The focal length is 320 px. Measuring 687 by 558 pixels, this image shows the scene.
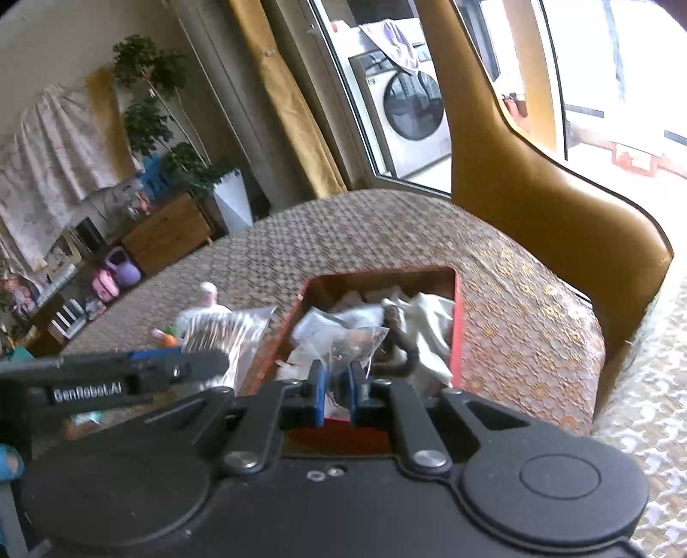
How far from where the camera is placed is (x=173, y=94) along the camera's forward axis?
141.7 centimetres

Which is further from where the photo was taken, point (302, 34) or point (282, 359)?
point (302, 34)

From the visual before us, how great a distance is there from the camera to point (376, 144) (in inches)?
65.87

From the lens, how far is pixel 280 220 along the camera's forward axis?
28.24 inches

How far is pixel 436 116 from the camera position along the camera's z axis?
5.769 feet

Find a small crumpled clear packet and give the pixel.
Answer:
[357,344]

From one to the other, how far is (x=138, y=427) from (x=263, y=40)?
5.807 feet

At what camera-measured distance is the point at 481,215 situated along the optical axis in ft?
2.446

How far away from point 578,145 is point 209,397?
8.296 feet

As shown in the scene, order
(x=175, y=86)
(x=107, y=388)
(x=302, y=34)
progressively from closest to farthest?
(x=107, y=388), (x=302, y=34), (x=175, y=86)

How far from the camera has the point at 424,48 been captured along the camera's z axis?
1491 mm

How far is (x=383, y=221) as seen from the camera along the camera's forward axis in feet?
1.827

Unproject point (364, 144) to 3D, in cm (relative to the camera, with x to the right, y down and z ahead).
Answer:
(14.0, -79.1, 158.3)

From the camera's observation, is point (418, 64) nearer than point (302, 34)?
No

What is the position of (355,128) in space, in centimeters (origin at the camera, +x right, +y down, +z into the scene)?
(9.2, -86.4, 152.9)

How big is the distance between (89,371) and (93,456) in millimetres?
79

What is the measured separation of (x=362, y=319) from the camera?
301mm

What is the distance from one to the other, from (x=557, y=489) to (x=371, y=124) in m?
1.850
